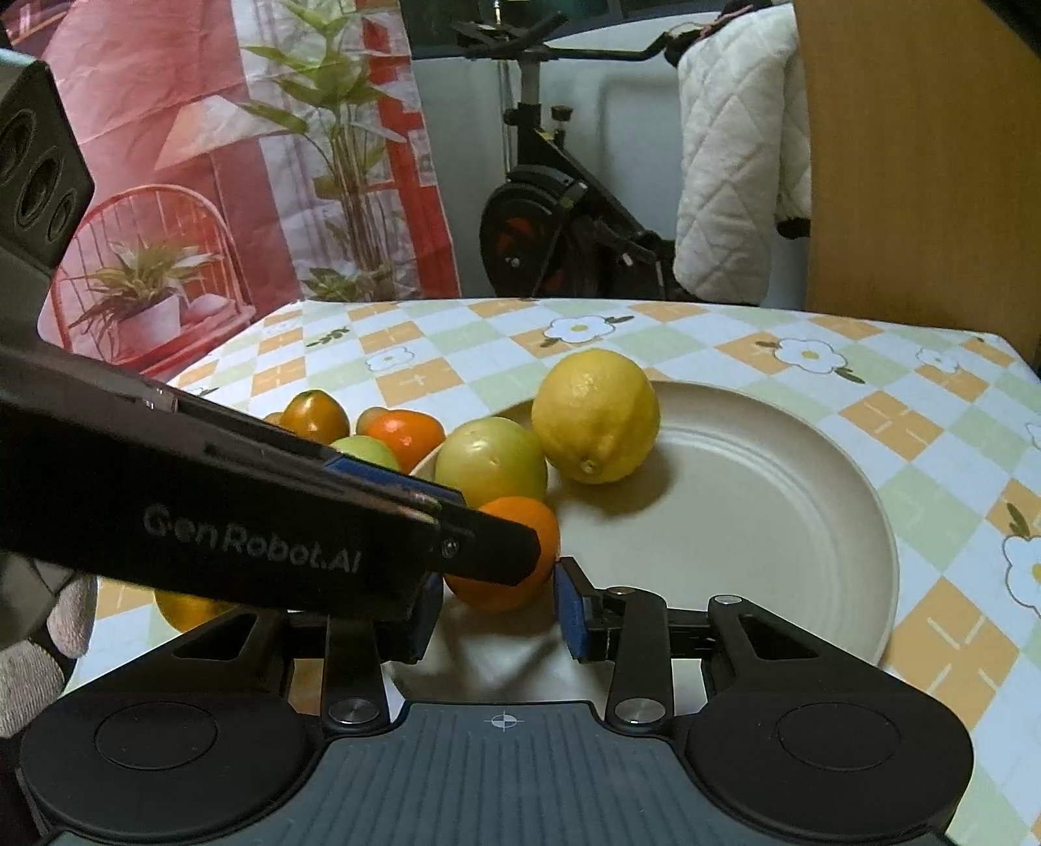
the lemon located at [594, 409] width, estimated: 53 mm
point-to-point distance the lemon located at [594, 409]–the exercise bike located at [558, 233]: 1062 mm
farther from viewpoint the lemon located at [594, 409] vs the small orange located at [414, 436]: the small orange
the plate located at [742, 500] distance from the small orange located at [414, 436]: 153 mm
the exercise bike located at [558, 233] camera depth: 1100 mm
